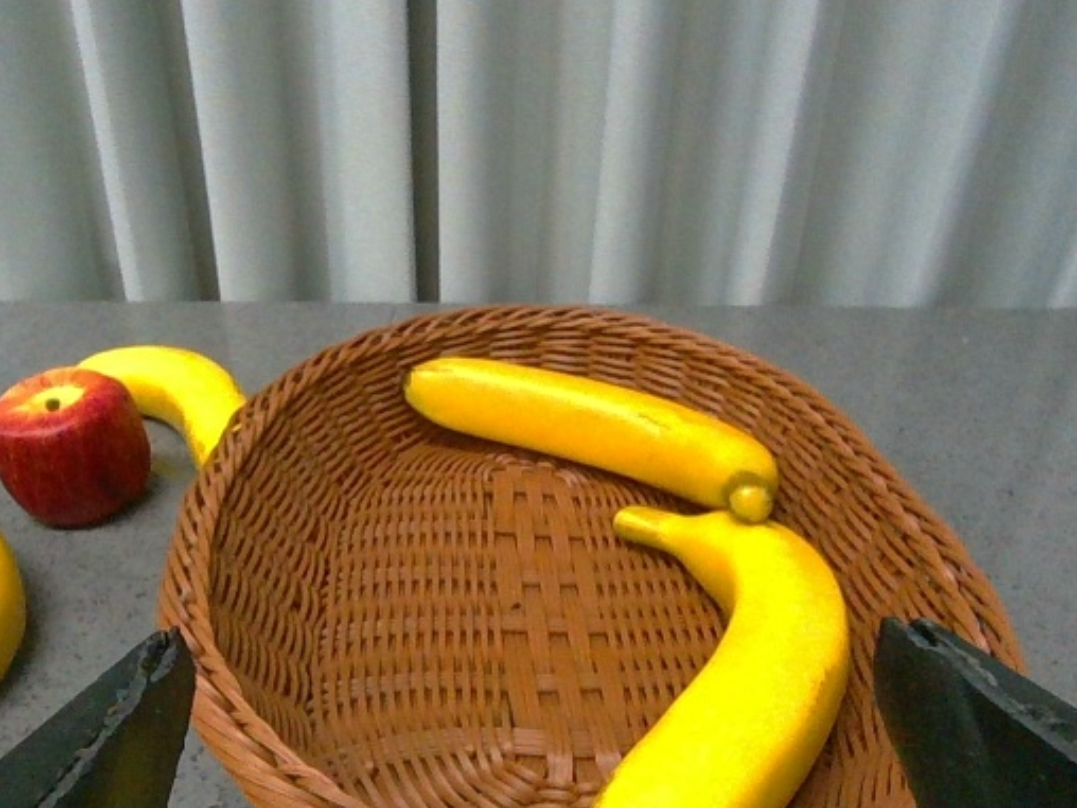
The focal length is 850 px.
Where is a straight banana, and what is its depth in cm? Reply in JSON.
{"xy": [588, 431], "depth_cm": 38.6}
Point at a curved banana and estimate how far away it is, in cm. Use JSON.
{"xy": [736, 703], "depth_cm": 23.5}
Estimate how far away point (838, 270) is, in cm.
66.0
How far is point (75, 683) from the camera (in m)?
0.308
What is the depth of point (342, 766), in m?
0.263
